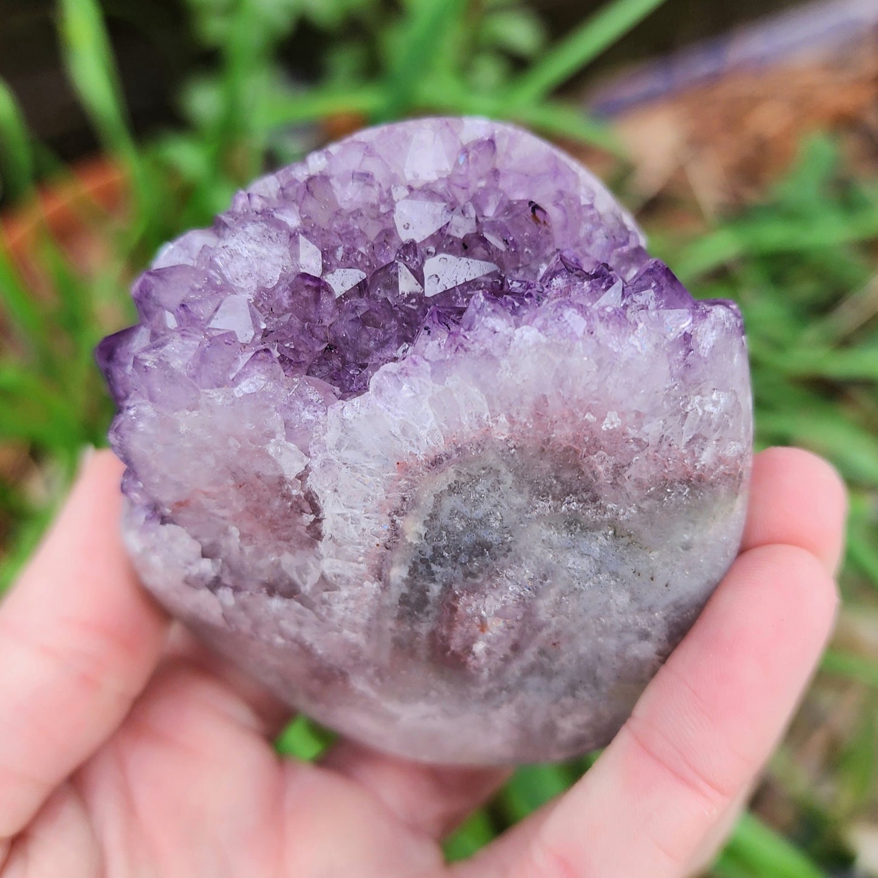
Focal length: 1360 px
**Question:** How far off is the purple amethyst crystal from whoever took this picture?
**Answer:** 161 mm

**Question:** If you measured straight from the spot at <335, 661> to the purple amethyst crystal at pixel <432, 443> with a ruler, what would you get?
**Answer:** 34 mm

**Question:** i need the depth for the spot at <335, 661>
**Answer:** 176 mm

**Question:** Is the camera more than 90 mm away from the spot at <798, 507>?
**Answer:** yep

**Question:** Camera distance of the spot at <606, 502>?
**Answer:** 165 mm

